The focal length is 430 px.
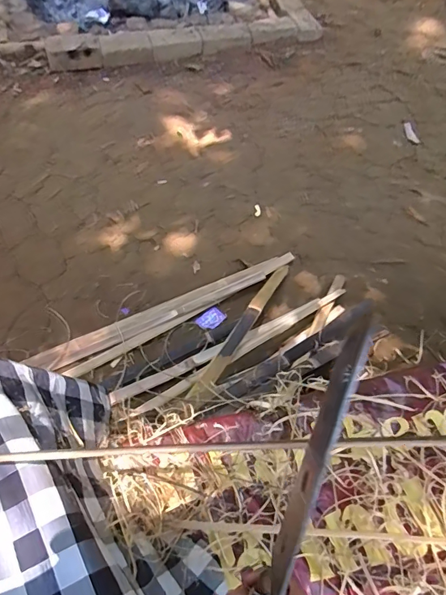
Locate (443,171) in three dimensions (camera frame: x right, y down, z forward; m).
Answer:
(0.787, -0.427, 1.674)

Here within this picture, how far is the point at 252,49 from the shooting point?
1973mm

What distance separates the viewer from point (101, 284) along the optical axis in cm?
131.4

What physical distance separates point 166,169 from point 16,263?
626 mm

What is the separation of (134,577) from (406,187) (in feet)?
5.111

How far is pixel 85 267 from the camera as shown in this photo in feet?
4.439

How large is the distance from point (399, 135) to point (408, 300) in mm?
742

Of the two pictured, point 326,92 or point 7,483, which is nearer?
point 7,483

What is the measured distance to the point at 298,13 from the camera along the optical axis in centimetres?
212.0

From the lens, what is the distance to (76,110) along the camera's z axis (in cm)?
174.9

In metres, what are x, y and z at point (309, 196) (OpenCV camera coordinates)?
(0.291, -0.326, 1.561)

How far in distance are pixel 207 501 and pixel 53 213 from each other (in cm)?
119.6

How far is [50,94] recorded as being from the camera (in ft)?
5.877

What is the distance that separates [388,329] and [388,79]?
1.208 metres

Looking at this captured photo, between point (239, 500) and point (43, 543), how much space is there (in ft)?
0.934

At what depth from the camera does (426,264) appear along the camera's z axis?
1439 millimetres

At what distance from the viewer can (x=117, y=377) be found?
112.8 centimetres

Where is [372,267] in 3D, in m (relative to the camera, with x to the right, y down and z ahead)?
(0.469, -0.079, 1.413)

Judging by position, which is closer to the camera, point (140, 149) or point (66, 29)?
point (140, 149)

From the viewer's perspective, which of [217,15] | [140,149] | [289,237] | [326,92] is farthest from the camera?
[217,15]

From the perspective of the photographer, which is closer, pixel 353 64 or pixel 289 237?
pixel 289 237

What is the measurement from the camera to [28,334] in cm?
118.1

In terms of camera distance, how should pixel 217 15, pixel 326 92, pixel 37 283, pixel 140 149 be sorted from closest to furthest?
pixel 37 283 < pixel 140 149 < pixel 326 92 < pixel 217 15
